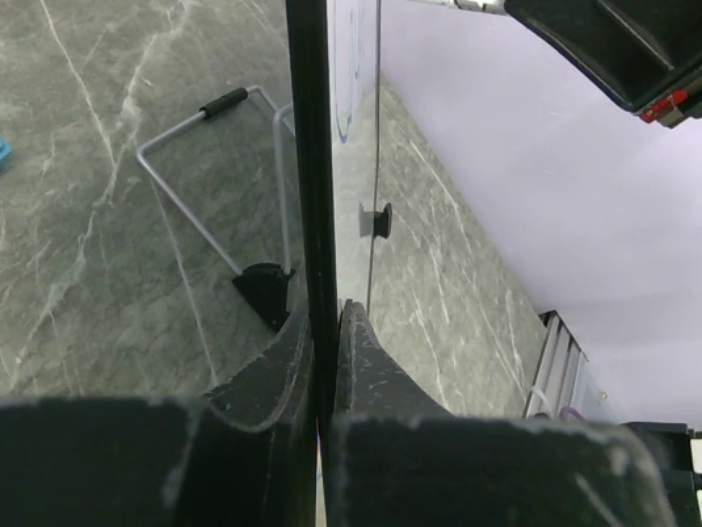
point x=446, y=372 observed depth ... 0.481 m.
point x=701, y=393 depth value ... 0.672 m.
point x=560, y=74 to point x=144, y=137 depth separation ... 0.234 m.
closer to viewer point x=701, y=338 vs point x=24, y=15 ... Point x=24, y=15.
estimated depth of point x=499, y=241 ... 0.698 m.
